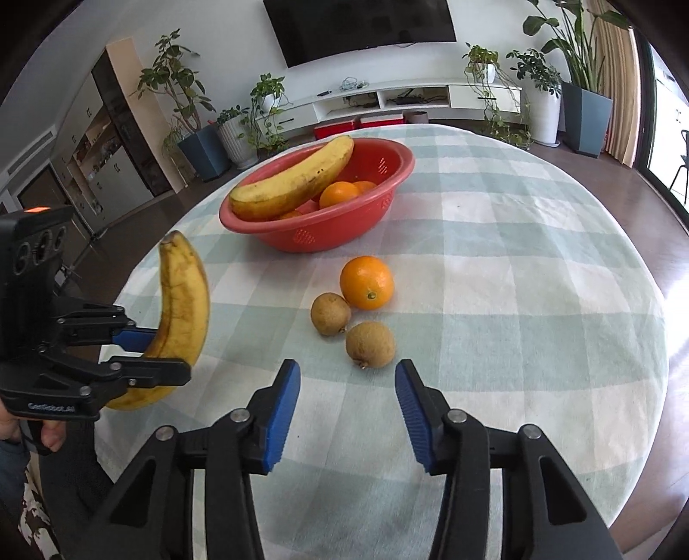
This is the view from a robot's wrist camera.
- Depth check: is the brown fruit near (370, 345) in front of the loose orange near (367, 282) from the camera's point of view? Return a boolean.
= true
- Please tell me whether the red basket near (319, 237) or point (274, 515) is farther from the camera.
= red basket near (319, 237)
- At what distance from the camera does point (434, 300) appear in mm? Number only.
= 175
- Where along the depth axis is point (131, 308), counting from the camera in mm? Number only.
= 273
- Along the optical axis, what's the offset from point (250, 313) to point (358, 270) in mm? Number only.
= -44
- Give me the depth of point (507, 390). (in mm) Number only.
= 122
